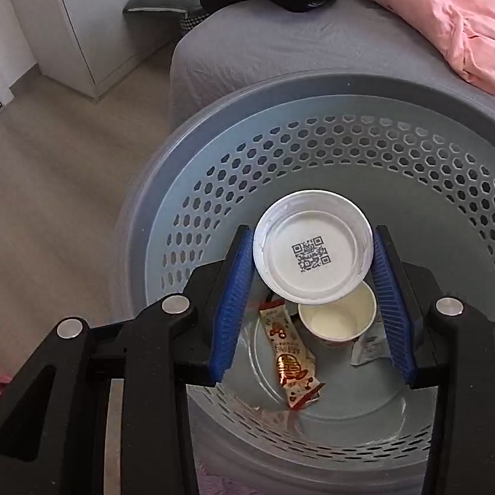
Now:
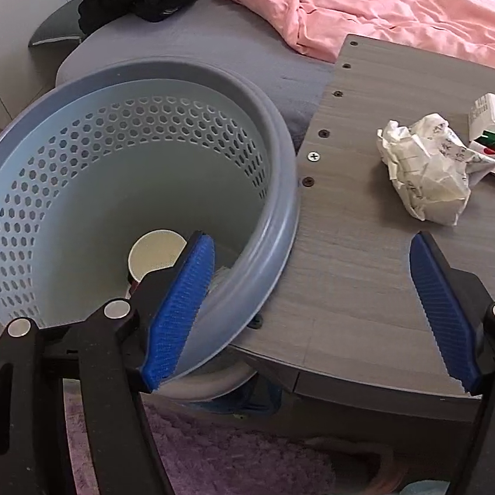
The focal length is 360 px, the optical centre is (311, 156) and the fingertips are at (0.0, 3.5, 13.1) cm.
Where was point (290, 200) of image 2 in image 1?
out of view
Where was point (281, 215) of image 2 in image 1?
out of view
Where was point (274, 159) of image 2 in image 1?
out of view
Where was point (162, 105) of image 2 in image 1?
[388, 129]
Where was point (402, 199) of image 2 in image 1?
out of view
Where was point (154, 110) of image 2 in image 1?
[374, 132]
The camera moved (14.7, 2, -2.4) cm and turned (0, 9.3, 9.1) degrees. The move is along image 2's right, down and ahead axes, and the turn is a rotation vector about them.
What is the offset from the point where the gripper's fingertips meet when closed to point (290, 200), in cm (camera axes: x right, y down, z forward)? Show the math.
Same point in image 1: out of view, so can't triangulate
Depth ~ 19.2 cm
Right of the camera = (x - centre x) * depth / focal length = (290 - 311) * 19.2 / 360 = -1.1 cm
Down from the camera = (y - centre y) * depth / focal length = (200 - 156) * 19.2 / 360 = 2.3 cm
Offset = (right, down, depth) - fingertips = (-1.1, 2.3, 19.2) - (0.0, 3.5, 13.1) = (-1.1, -1.2, 6.1) cm
Would the fingertips close on that exact spot? no
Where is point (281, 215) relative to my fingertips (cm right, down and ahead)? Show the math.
Same point in image 1: out of view, so can't triangulate
Depth ~ 18.4 cm
Right of the camera = (x - centre x) * depth / focal length = (281 - 311) * 18.4 / 360 = -1.5 cm
Down from the camera = (y - centre y) * depth / focal length = (215 - 156) * 18.4 / 360 = 3.0 cm
Offset = (right, down, depth) - fingertips = (-1.5, 3.0, 18.4) - (0.0, 3.5, 13.1) = (-1.5, -0.5, 5.3) cm
Would the fingertips close on that exact spot? no
